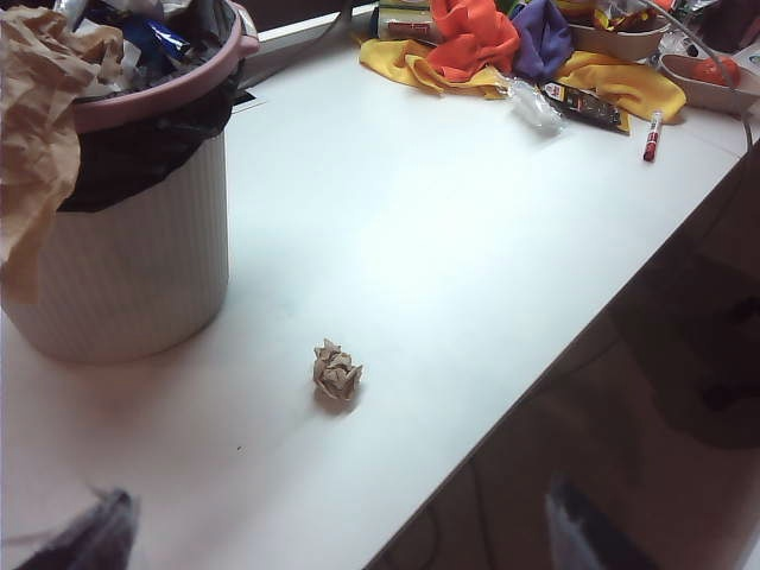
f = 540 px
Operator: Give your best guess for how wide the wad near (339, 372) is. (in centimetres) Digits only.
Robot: 4.7
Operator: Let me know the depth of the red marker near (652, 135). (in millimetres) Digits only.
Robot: 852
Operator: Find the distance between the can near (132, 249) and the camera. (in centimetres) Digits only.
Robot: 37.8
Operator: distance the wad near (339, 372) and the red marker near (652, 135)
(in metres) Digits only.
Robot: 0.673
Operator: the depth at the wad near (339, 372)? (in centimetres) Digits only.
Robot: 46.9
